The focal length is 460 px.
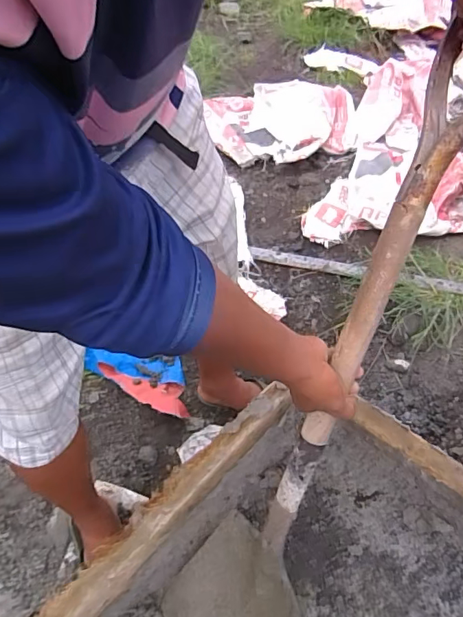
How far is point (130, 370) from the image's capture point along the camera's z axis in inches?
46.71

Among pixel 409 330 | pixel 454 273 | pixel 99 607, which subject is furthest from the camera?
pixel 454 273

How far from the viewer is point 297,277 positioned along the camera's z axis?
136.4cm

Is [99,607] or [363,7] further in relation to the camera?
[363,7]

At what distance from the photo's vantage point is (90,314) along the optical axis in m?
0.32

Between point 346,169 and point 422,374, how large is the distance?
87.8 centimetres

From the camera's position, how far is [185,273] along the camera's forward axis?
0.37 meters

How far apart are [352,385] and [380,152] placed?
1.26 metres

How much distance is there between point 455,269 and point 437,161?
3.073ft

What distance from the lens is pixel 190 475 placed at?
0.77 metres

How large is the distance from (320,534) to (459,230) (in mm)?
1048

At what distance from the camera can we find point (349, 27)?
7.295 ft

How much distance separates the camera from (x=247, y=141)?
5.583 feet

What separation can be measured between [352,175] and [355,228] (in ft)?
0.65

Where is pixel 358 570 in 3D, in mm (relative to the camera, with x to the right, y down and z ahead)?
(226, 457, 759)

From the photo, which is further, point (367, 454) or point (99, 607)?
point (367, 454)

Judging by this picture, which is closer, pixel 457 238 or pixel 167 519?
pixel 167 519

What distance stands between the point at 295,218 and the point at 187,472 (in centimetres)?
96.1

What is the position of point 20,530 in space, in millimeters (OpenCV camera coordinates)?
(-406, 446, 987)

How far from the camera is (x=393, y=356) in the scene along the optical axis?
1128 millimetres

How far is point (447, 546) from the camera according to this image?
744 mm

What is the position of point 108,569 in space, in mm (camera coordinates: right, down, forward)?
(-169, 378, 691)

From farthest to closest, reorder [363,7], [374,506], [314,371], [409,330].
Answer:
[363,7] > [409,330] > [374,506] > [314,371]
